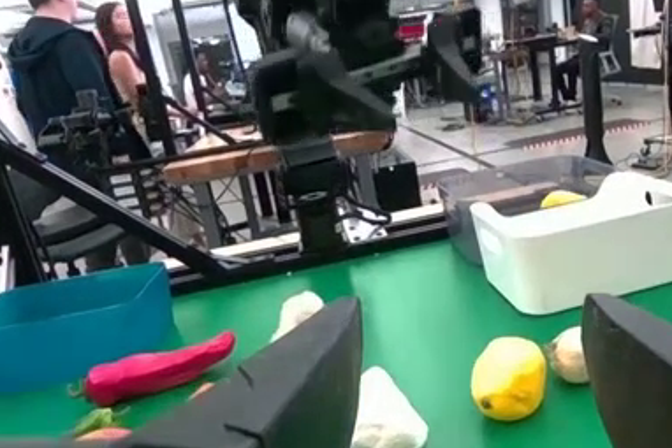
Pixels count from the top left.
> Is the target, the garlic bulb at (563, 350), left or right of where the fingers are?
right
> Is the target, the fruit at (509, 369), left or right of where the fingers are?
right
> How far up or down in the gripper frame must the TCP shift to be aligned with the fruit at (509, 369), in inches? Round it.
7 inches down
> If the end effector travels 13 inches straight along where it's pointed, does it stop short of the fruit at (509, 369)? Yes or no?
no
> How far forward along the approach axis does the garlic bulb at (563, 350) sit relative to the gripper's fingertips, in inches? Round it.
10 inches
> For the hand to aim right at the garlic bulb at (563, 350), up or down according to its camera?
down
